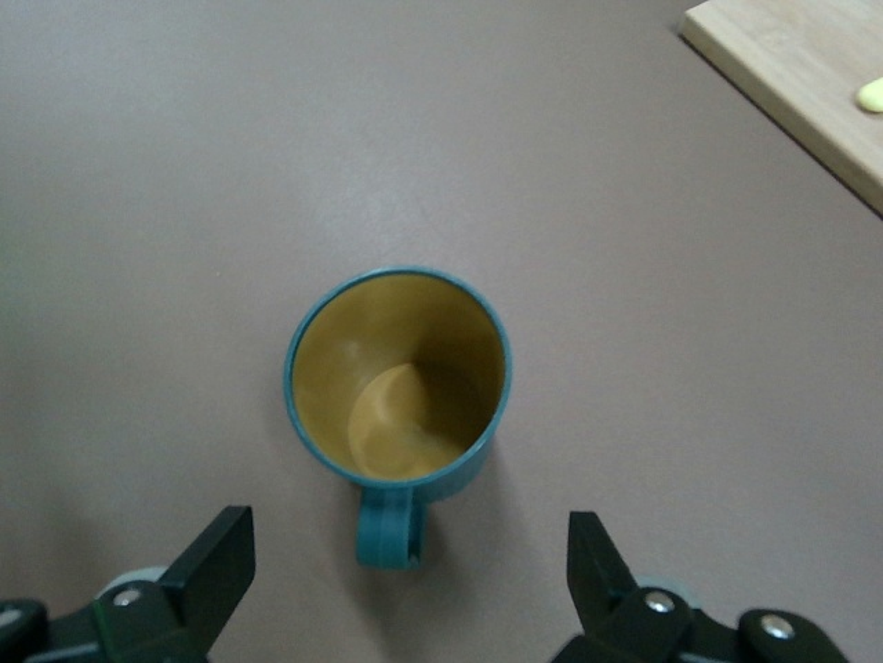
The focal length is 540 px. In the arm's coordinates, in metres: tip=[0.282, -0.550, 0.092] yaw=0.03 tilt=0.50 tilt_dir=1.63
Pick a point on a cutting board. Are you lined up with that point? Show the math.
Cutting board: pixel (802, 55)
Where the gripper would land: (420, 545)
Offset right in the image ≈ 0.252 m
Offset up in the image ≈ 0.303 m
Image right, in the arm's axes = (cos(yaw), sin(yaw)) = (cos(0.03), sin(0.03)) = (1.000, 0.030)
Image up, in the arm's axes = (-sin(yaw), cos(yaw)) = (-0.030, 1.000)
Move = offset right × image right + offset up × image up = 0.252 × (1.000, 0.030) + 0.303 × (-0.030, 1.000) = (0.243, 0.311) m
New position = tip + move = (0.282, -0.550) + (0.243, 0.311) = (0.525, -0.239) m
Length of the move = √(0.243² + 0.311²) = 0.395 m
Lined up (within 0.02 m)? 0.395 ≥ 0.02, so no
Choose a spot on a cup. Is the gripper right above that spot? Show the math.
Cup: pixel (396, 380)
Where the gripper would land: (420, 545)
Offset right in the image ≈ -0.018 m
Offset up in the image ≈ 0.087 m
Image right, in the arm's axes = (cos(yaw), sin(yaw)) = (cos(0.03), sin(0.03)) = (1.000, 0.030)
Image up, in the arm's axes = (-sin(yaw), cos(yaw)) = (-0.030, 1.000)
Move = offset right × image right + offset up × image up = -0.018 × (1.000, 0.030) + 0.087 × (-0.030, 1.000) = (-0.021, 0.086) m
New position = tip + move = (0.282, -0.550) + (-0.021, 0.086) = (0.261, -0.464) m
Length of the move = √((-0.021)² + 0.086²) = 0.089 m
Lined up (within 0.02 m)? 0.089 ≥ 0.02, so no
